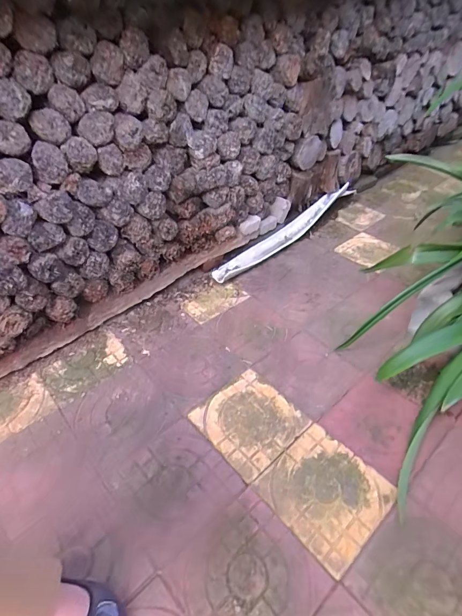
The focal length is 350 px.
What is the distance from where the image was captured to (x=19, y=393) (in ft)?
3.338

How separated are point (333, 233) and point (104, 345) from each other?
1.219 meters

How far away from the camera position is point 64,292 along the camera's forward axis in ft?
3.621

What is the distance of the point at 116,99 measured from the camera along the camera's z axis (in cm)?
101.4

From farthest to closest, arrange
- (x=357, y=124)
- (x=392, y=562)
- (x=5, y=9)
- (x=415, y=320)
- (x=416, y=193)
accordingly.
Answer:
1. (x=416, y=193)
2. (x=357, y=124)
3. (x=415, y=320)
4. (x=5, y=9)
5. (x=392, y=562)

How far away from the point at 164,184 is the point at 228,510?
0.990 m

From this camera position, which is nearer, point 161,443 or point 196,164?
point 161,443

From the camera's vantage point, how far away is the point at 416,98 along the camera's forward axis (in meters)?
2.055

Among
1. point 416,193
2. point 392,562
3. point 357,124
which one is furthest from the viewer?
point 416,193

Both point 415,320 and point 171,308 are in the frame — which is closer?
point 415,320

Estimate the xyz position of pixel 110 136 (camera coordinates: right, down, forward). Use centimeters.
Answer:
(-35.4, -50.4, 103.1)

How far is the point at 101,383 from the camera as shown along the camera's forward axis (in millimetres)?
1059

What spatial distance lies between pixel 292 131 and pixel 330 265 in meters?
0.595

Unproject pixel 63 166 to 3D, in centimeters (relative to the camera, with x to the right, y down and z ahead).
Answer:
(-47.1, -39.7, 98.8)

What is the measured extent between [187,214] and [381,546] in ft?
3.682

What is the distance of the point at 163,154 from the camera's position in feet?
3.989

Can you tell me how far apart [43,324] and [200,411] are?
1.937 ft

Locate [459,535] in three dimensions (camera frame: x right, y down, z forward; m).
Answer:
(0.471, 0.470, 0.725)

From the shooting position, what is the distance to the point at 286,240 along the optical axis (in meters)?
1.684

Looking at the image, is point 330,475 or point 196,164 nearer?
point 330,475

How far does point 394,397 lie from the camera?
40.29 inches

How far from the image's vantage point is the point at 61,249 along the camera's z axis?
1081 millimetres

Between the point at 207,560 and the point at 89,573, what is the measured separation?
237 millimetres
